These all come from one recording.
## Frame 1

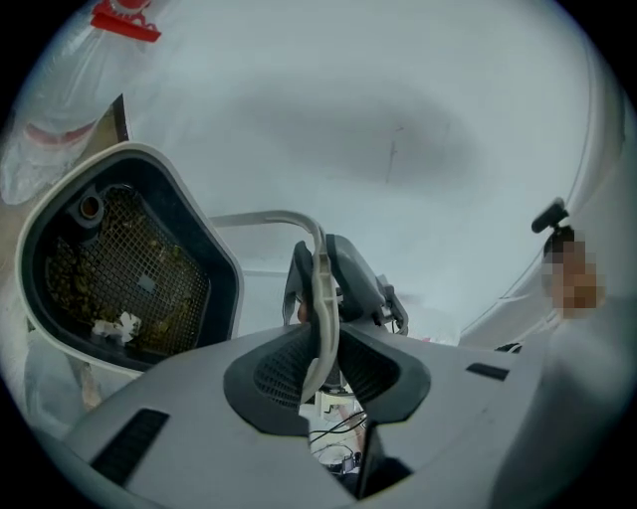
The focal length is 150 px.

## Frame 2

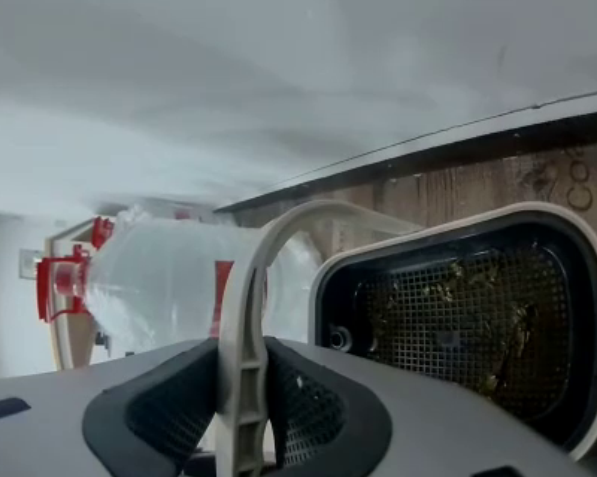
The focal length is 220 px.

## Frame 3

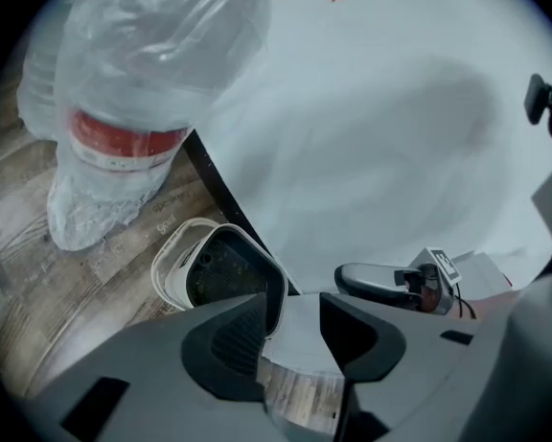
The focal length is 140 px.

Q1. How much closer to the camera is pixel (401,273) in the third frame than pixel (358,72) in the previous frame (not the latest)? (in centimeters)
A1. 5.2

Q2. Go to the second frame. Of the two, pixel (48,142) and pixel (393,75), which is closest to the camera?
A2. pixel (393,75)

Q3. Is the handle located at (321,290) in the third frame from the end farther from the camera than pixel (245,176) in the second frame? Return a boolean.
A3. false

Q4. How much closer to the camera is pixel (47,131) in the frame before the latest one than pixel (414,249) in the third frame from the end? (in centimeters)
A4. 29.9

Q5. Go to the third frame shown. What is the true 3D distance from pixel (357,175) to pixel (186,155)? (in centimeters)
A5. 51.0

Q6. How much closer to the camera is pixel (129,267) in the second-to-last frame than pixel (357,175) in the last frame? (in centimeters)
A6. 5.7

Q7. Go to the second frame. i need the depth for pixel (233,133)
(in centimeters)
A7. 27.4

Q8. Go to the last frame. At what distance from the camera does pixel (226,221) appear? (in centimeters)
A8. 50.0

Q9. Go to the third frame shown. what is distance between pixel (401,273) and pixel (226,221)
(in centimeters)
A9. 49.3

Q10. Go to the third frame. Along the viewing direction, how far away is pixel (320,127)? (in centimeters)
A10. 29.5

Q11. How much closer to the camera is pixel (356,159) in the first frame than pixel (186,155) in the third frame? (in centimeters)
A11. 10.0

